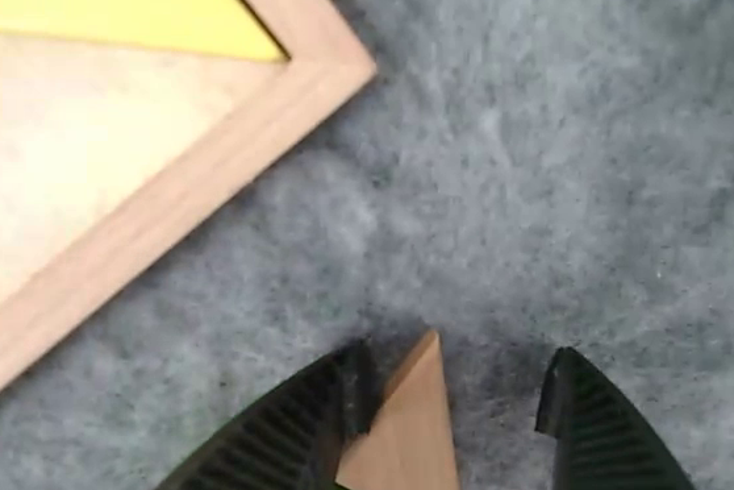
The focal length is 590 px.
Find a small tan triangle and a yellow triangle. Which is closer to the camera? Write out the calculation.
Small tan triangle: at (400, 465), depth: about 12.1 cm
Yellow triangle: at (167, 0), depth: about 9.4 cm
Comparison: 9.4 < 12.1
Answer: yellow triangle
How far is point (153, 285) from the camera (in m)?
0.111
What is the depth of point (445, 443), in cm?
12.3
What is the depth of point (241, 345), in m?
0.116
